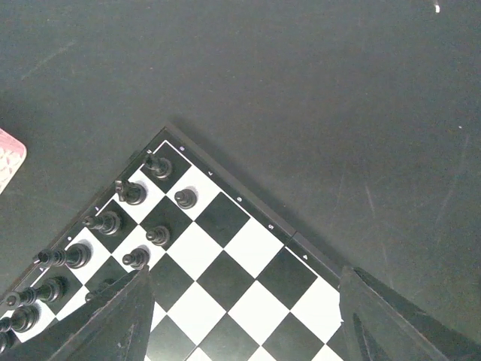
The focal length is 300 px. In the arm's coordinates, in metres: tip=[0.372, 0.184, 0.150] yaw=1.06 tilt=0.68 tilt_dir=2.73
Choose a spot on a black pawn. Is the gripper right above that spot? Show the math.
Black pawn: at (137, 259)
Spot straight below the gripper: (258, 263)
Gap right in the picture ≈ -0.089 m
Gap up in the picture ≈ 0.003 m
Picture right, in the arm's axes = (cos(yaw), sin(yaw)) = (cos(1.06), sin(1.06)) = (0.489, 0.872)
Picture up, in the arm's axes = (-sin(yaw), cos(yaw)) = (-0.872, 0.489)
Move = gap right × picture right + gap up × picture up = -0.089 × (0.489, 0.872) + 0.003 × (-0.872, 0.489) = (-0.046, -0.076) m
Goal = tip + move = (0.372, 0.184) + (-0.046, -0.076) = (0.326, 0.108) m
Length of the move = √((-0.046)² + (-0.076)²) = 0.089 m
Lined up (within 0.02 m)? 0.089 ≥ 0.02, so no
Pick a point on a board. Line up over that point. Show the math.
Board: at (243, 293)
Spot straight below the gripper: (258, 263)
Gap right in the picture ≈ -0.011 m
Gap up in the picture ≈ -0.021 m
Picture right, in the arm's axes = (cos(yaw), sin(yaw)) = (cos(1.06), sin(1.06)) = (0.489, 0.872)
Picture up, in the arm's axes = (-sin(yaw), cos(yaw)) = (-0.872, 0.489)
Move = gap right × picture right + gap up × picture up = -0.011 × (0.489, 0.872) + (-0.021) × (-0.872, 0.489) = (0.013, -0.020) m
Goal = tip + move = (0.372, 0.184) + (0.013, -0.020) = (0.385, 0.164) m
Length of the move = √(0.013² + (-0.020)²) = 0.024 m
Lined up already (within 0.02 m)? 0.024 ≥ 0.02, so no
